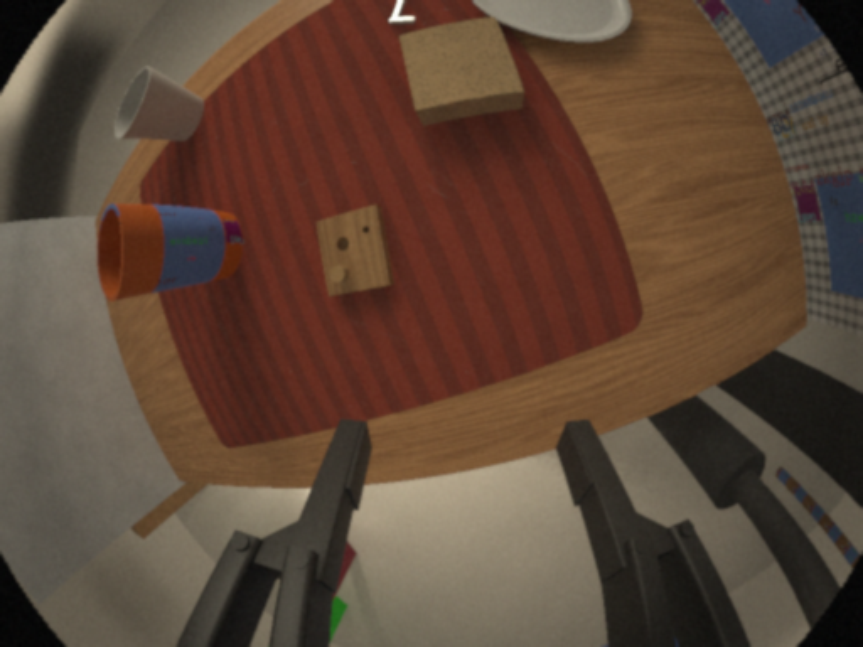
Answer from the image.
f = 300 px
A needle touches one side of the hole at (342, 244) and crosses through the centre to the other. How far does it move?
roughly 1.1cm
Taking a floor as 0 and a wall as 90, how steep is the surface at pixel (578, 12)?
roughly 0°
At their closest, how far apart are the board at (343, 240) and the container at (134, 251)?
roughly 9.8cm
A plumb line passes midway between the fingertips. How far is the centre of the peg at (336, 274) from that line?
roughly 11.8cm
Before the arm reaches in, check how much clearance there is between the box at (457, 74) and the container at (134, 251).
roughly 20.0cm
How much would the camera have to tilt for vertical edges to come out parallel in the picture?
roughly 74°
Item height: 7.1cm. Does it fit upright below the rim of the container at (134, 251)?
yes
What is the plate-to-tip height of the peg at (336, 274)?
roughly 0.9cm
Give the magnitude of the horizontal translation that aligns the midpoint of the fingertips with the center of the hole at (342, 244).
roughly 12.8cm
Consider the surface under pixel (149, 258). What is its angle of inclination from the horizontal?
roughly 90°
